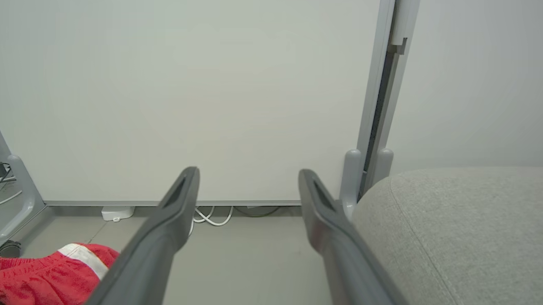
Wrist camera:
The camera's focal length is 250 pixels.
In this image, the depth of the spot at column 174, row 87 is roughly 58.6 cm.
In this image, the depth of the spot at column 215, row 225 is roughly 75.7 cm.
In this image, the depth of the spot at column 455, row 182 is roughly 33.9 cm.
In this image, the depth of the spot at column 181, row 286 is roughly 57.1 cm.
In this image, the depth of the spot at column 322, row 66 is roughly 57.5 cm.
